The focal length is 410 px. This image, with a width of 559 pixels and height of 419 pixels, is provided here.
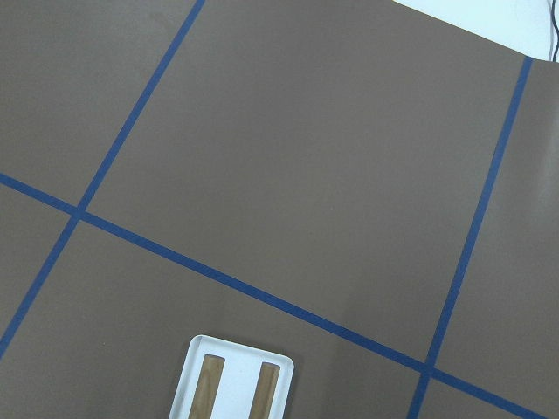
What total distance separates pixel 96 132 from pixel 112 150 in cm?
2.9

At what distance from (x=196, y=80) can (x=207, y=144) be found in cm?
8.0

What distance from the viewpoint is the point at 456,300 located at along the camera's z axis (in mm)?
428

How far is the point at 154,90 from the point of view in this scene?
0.47m

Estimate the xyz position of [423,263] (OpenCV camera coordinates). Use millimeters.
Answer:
(153, 55, 435)

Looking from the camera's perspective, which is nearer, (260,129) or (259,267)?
(259,267)

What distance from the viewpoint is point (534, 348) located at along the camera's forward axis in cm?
42.0

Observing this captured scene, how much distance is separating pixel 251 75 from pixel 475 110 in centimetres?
26.8

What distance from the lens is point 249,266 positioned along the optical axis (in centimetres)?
42.6

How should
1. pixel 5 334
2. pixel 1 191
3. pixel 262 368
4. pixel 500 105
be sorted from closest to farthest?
pixel 262 368, pixel 5 334, pixel 1 191, pixel 500 105

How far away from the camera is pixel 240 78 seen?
47.5 cm

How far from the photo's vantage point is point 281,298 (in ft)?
1.38

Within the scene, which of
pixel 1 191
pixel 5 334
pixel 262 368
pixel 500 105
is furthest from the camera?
pixel 500 105

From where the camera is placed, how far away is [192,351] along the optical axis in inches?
15.82

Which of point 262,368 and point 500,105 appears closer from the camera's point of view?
point 262,368

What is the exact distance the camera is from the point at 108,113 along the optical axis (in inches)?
18.03

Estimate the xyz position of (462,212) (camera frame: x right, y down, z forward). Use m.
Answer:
(0.202, 0.001, 0.450)

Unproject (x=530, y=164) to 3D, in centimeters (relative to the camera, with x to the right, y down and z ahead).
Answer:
(28.9, -5.5, 46.7)

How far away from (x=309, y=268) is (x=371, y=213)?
92 millimetres

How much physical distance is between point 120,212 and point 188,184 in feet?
0.25

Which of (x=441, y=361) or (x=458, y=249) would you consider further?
(x=458, y=249)

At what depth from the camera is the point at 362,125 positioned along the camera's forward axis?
0.47 meters

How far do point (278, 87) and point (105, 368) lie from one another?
35.2 cm
